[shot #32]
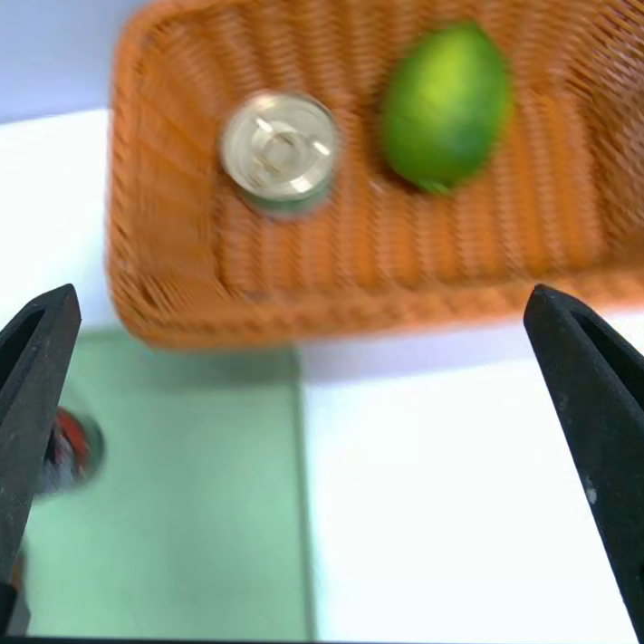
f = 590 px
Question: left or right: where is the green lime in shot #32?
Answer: right

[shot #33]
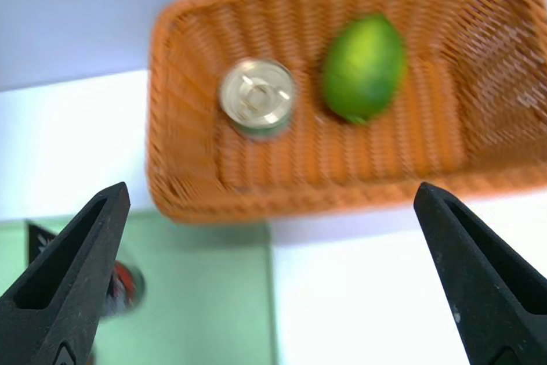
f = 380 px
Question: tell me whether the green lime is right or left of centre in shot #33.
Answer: right

